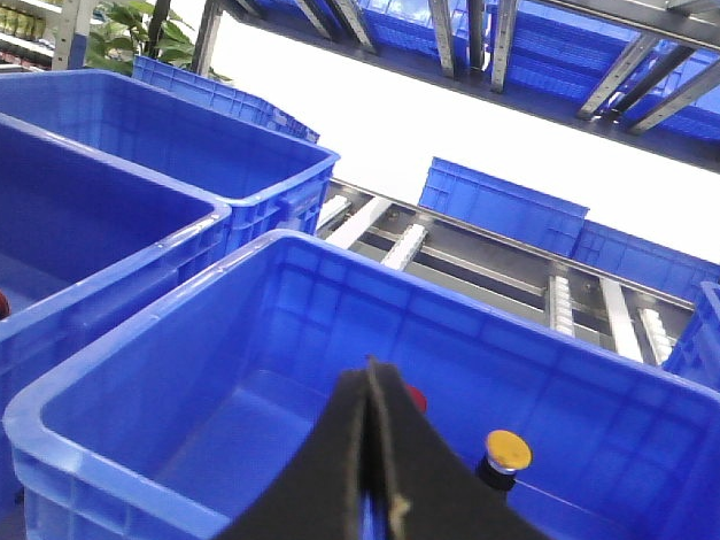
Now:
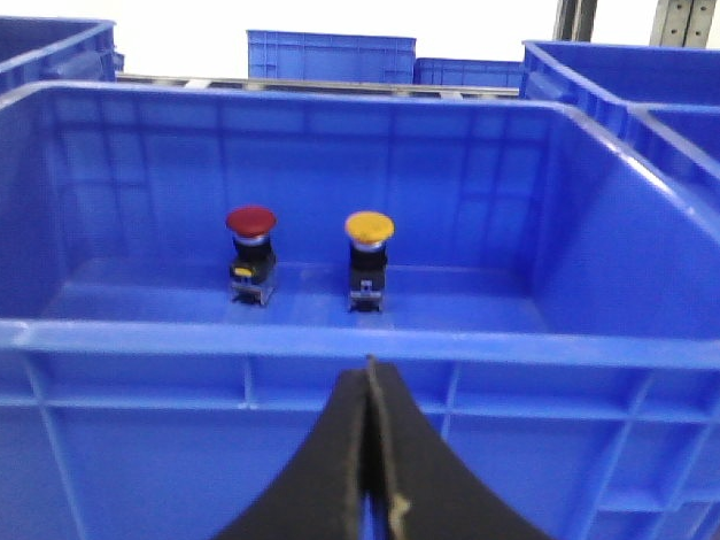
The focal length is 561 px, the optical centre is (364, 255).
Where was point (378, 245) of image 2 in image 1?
[511, 470]
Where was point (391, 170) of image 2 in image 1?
[542, 396]
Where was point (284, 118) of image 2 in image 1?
[463, 322]
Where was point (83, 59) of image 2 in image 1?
[310, 189]
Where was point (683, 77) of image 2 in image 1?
out of view
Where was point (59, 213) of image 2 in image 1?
[255, 329]
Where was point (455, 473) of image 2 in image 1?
on the gripper
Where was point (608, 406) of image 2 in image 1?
out of view
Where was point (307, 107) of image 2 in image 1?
[487, 320]
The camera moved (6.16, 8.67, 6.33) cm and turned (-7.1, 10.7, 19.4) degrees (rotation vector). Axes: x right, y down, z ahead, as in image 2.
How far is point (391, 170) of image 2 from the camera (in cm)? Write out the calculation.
Same point in image 1: (542, 396)
Lens distortion: small
Corrected for the turn = (542, 396) rotated by (7.1, -10.7, -19.4) degrees = (454, 275)
Parallax in y = 275 - 170 = 105 px
Pixels from centre = 275 - 255 = 20 px
Depth = (focal length * move down - pixels from centre * move ahead) / parallax = (561 * 8.67 - 20 * 6.33) / 105 = (4863.87 - 126.6) / 105 = 4737.27 / 105 = 45.1 cm
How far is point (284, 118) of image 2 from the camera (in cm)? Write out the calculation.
Same point in image 1: (463, 322)
Lens distortion: small
Corrected for the turn = (463, 322) rotated by (7.1, -10.7, -19.4) degrees = (363, 234)
Parallax in y = 234 - 118 = 116 px
Pixels from centre = 234 - 255 = -21 px
Depth = (focal length * move down - pixels from centre * move ahead) / parallax = (561 * 8.67 - (-21) * 6.33) / 116 = (4863.87 - (-132.93)) / 116 = 4996.8 / 116 = 43.1 cm
